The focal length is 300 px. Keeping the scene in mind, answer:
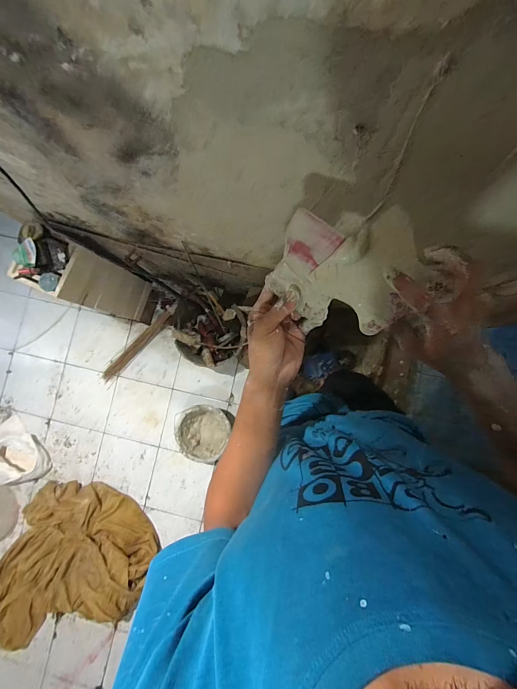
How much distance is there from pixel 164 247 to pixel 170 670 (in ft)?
3.32

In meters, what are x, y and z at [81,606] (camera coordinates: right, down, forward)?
(-0.856, 1.269, 1.457)

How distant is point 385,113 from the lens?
355 millimetres

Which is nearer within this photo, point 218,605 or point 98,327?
point 218,605

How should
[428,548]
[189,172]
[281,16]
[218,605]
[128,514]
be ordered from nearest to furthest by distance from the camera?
1. [428,548]
2. [218,605]
3. [281,16]
4. [189,172]
5. [128,514]

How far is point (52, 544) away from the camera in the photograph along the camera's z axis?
1.51 meters

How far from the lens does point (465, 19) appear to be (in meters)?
0.26

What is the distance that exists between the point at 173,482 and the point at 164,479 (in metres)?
0.05

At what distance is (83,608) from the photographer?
1.46 m

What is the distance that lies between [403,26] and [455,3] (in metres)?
0.04

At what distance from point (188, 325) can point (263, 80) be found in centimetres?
111.7

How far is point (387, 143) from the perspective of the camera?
0.40 m

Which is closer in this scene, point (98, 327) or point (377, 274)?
point (377, 274)

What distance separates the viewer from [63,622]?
1540 mm

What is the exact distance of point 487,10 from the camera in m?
0.25

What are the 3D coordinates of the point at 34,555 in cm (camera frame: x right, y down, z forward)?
(-113.3, 106.7, 152.5)

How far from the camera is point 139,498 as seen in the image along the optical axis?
1.52 meters

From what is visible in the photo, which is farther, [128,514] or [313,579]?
[128,514]

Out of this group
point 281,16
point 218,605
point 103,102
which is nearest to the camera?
point 218,605

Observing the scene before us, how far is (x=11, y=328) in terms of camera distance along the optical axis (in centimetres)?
161.7

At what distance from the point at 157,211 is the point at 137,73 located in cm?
42.0

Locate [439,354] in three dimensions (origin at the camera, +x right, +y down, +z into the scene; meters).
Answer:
(0.206, 0.012, 0.343)

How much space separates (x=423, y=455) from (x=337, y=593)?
203mm
